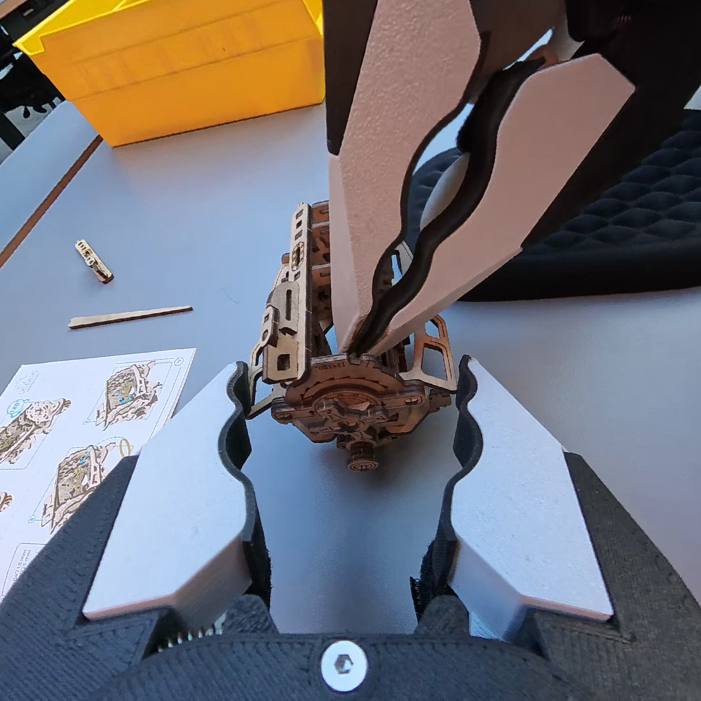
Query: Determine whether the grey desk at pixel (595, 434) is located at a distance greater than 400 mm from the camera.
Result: no
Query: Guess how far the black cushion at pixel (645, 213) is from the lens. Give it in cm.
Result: 19.3 cm
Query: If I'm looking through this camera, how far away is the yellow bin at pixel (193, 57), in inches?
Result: 15.2 in
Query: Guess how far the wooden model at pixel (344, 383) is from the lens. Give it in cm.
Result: 12.5 cm
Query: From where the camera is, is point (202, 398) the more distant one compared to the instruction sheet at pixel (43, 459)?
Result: no
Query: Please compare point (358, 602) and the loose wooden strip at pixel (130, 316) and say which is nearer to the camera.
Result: point (358, 602)
